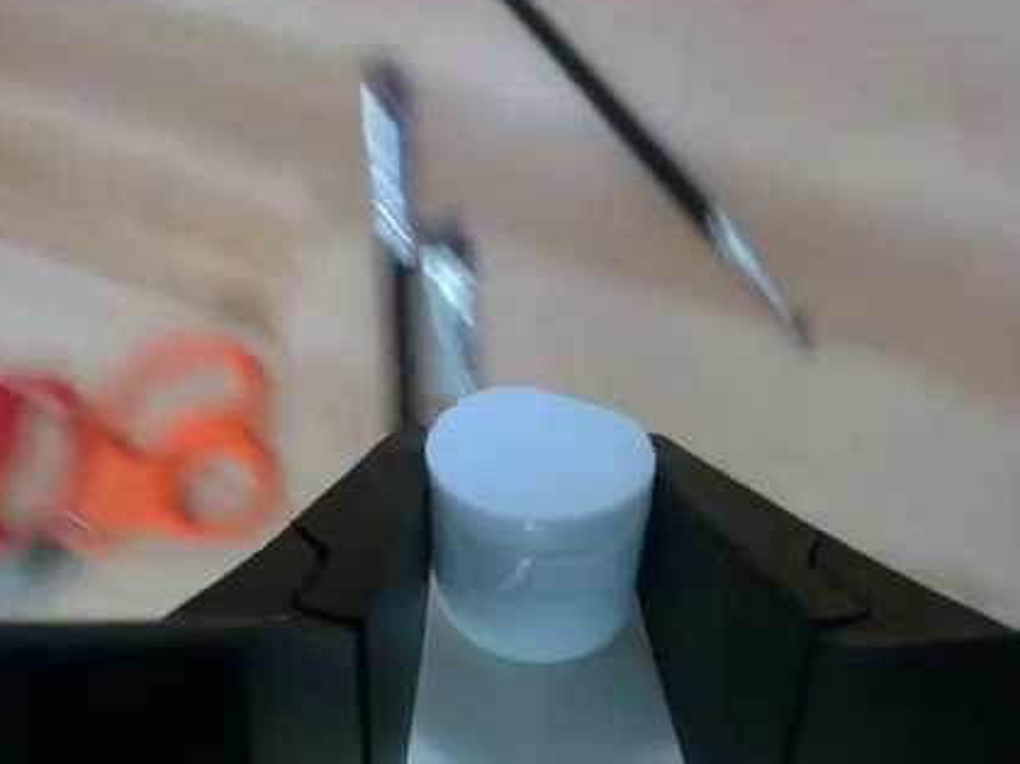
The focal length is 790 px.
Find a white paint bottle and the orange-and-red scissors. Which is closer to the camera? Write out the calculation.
White paint bottle: at (541, 461), depth ≈ 9.1 cm
Orange-and-red scissors: at (120, 500), depth ≈ 24.1 cm
Compare the depths: 9.1 < 24.1
Closer to the camera: white paint bottle
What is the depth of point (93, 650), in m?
0.04
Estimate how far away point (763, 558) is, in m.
0.07
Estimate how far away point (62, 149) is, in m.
0.24
